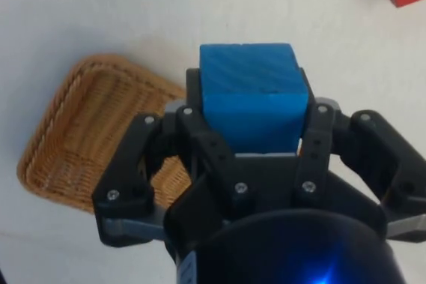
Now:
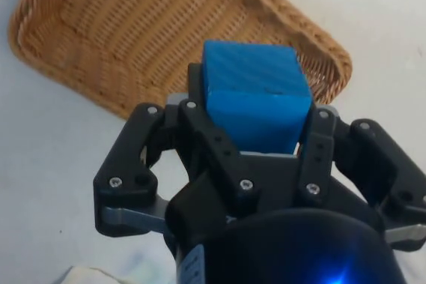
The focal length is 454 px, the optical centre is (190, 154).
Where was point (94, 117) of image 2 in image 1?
hidden
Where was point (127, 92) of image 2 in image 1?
hidden
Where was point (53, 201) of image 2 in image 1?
[79, 277]
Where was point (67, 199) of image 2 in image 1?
[91, 275]
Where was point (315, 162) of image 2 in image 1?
on the gripper
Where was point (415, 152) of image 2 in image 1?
hidden
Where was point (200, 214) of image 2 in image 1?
moved
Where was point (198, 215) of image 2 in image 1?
moved
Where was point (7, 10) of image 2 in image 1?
[20, 142]
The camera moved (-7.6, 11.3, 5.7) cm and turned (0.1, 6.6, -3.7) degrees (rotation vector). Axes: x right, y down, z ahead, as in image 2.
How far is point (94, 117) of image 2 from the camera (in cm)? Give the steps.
In image 1: hidden, so can't triangulate
Depth ≈ 54.2 cm
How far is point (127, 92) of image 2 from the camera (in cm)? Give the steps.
In image 1: hidden, so can't triangulate
Depth ≈ 46.9 cm
